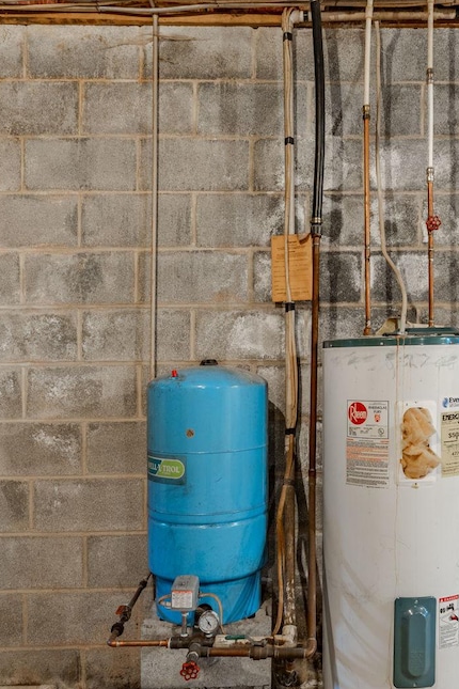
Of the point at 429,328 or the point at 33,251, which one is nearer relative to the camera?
the point at 429,328

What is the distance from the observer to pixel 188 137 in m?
2.16

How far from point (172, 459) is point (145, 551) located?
553 mm

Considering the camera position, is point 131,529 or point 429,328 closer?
point 429,328

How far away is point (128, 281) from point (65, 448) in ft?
2.08

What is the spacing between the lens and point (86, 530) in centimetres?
209

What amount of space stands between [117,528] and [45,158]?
1.34 metres

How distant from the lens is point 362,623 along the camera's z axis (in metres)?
1.67

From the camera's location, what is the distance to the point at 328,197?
2.16m

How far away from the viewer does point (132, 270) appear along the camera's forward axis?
6.98 feet

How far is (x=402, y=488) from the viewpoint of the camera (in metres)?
1.62

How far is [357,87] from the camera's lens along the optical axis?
2.18 m

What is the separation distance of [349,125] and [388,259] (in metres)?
0.55

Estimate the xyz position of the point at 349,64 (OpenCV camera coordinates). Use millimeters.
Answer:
(428, -991, 2176)

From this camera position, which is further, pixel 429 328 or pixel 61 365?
pixel 61 365

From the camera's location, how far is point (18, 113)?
7.09ft

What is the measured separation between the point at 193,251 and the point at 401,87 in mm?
943

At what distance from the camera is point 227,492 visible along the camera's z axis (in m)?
1.74

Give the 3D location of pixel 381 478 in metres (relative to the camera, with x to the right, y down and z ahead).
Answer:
(0.42, 0.37, 1.64)

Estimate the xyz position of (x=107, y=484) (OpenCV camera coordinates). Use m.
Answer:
(-0.44, 0.50, 2.10)

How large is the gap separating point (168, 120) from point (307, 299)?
806 millimetres
